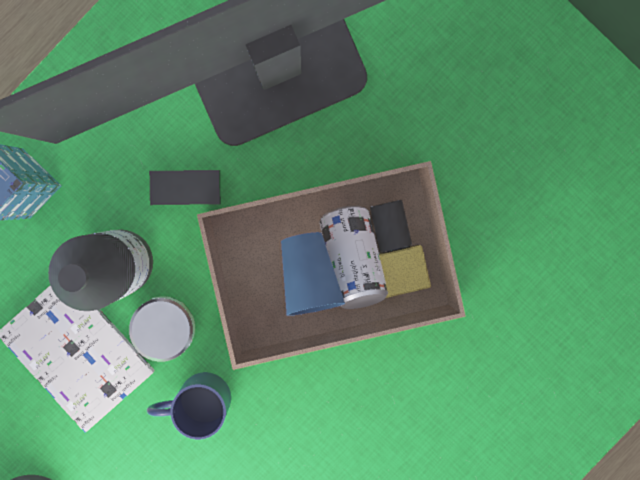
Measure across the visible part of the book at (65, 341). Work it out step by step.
Real size ≈ 17.7 cm
Endpoints: (31, 303), (119, 401)
Size in the image = sqrt((119 - 31)^2 + (401 - 303)^2) = 132 px
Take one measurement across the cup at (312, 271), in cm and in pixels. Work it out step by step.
Real size ≈ 6.1 cm
Endpoints: (284, 277), (332, 268)
Size in the image = sqrt((332 - 284)^2 + (277 - 268)^2) = 49 px
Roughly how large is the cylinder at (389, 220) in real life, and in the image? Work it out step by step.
Real size ≈ 6.1 cm
Endpoints: (386, 203), (396, 248)
Size in the image = sqrt((396 - 386)^2 + (248 - 203)^2) = 46 px
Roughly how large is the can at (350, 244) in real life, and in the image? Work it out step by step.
Real size ≈ 13.2 cm
Endpoints: (341, 207), (366, 306)
Size in the image = sqrt((366 - 341)^2 + (306 - 207)^2) = 102 px
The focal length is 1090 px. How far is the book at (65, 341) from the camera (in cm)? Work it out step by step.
Depth = focal length * real size / size in the image = 1090 * 17.7 / 132 = 146.2 cm
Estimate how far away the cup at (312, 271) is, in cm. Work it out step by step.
Depth = focal length * real size / size in the image = 1090 * 6.1 / 49 = 135.7 cm
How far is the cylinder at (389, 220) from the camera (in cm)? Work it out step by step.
Depth = focal length * real size / size in the image = 1090 * 6.1 / 46 = 144.5 cm
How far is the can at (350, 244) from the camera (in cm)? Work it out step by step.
Depth = focal length * real size / size in the image = 1090 * 13.2 / 102 = 141.1 cm
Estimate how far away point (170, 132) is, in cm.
147.9
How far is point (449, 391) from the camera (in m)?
1.497
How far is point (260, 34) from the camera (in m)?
1.186
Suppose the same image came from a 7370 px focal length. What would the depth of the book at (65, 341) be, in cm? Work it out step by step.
Depth = focal length * real size / size in the image = 7370 * 17.7 / 132 = 988.2 cm
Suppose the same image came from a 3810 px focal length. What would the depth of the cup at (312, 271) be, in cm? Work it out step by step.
Depth = focal length * real size / size in the image = 3810 * 6.1 / 49 = 474.3 cm
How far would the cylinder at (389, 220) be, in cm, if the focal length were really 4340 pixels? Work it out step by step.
Depth = focal length * real size / size in the image = 4340 * 6.1 / 46 = 575.5 cm
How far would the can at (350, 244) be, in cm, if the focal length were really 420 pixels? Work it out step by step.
Depth = focal length * real size / size in the image = 420 * 13.2 / 102 = 54.4 cm
